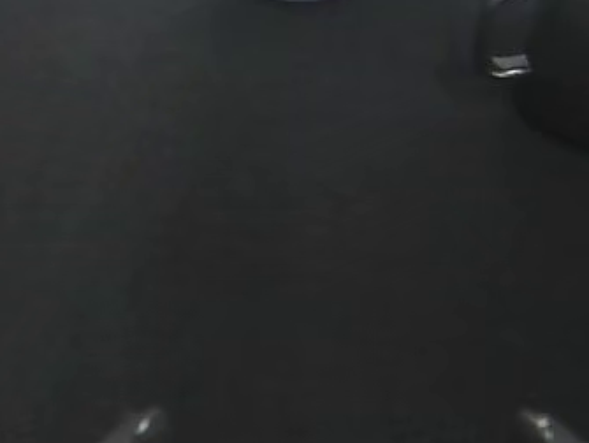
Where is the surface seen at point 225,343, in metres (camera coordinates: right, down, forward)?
(-0.027, 0.049, 0.344)

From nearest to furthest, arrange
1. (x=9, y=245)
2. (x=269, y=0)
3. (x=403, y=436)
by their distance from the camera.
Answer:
(x=403, y=436) < (x=9, y=245) < (x=269, y=0)

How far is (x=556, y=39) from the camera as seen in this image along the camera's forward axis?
40.9 cm

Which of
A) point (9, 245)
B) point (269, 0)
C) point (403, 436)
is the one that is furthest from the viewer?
point (269, 0)

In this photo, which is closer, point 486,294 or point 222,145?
point 486,294

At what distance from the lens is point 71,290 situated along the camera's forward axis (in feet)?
1.198

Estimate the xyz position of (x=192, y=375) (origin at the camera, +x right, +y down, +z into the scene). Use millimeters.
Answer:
(-39, 60, 334)

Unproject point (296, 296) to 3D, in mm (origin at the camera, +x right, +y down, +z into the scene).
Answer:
(1, 31, 360)

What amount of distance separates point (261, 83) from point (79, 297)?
161 millimetres

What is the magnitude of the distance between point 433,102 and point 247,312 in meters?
0.163

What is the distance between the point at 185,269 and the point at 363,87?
5.93 inches

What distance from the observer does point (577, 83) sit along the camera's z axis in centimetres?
40.9

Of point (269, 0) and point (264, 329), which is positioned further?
point (269, 0)

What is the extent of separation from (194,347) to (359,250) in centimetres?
8.5

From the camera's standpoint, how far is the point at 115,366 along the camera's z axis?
1.109 feet

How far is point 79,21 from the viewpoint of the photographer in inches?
19.87

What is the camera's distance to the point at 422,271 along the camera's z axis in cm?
36.8

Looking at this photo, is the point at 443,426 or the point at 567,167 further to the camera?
the point at 567,167

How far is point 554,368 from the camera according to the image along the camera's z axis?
332 millimetres

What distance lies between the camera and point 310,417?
1.049ft

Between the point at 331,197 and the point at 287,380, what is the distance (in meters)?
0.102

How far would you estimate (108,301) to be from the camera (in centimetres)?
36.0

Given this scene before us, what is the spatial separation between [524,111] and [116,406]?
0.823ft
